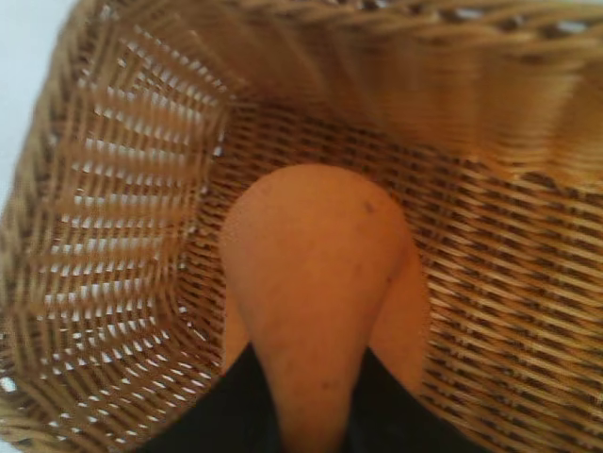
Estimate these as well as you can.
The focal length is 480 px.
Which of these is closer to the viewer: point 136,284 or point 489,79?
point 489,79
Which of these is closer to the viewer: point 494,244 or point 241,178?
point 494,244
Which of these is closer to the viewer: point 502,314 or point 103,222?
point 502,314
